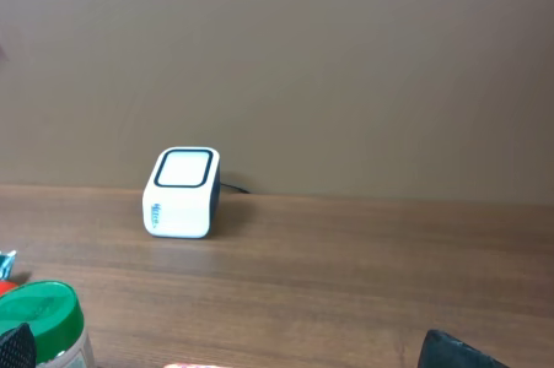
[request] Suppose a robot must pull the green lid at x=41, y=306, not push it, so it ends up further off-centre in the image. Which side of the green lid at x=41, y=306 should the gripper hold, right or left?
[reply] left
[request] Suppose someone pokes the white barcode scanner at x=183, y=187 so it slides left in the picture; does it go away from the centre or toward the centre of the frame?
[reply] away from the centre
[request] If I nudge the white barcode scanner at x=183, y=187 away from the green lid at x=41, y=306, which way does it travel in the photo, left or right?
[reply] right
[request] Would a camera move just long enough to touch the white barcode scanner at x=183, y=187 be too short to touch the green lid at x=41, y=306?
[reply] no
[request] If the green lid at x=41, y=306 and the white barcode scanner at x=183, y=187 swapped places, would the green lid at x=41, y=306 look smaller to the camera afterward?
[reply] yes
